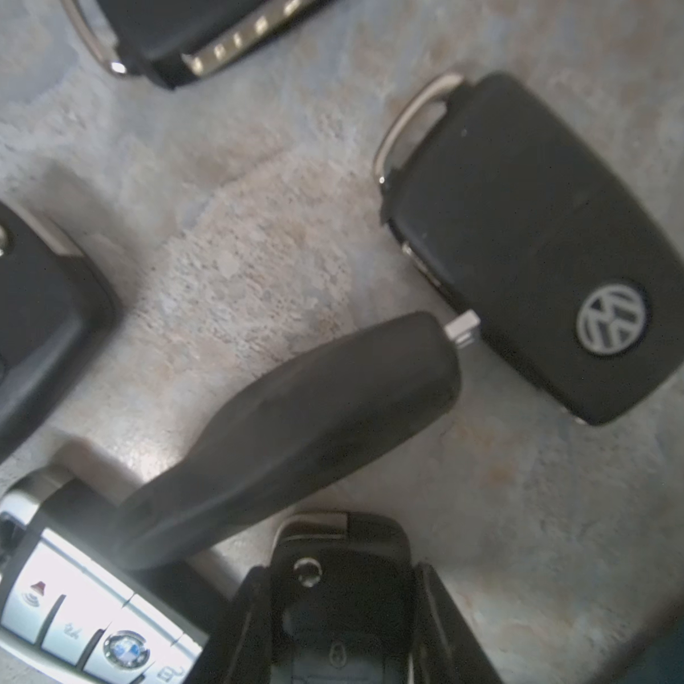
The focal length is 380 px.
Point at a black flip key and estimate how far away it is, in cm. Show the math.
Pixel: (538, 245)
Opposite edges: (406, 108), (666, 377)
Apparent span = √((666 − 406)² + (377 − 108)²) = 374 px
True span ≈ 7.2 cm
Distance = focal length × true span ÷ apparent span = 380 × 7.2 ÷ 374 = 7.3 cm
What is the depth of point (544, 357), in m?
0.08
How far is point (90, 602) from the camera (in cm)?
9.5
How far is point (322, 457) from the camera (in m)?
0.07
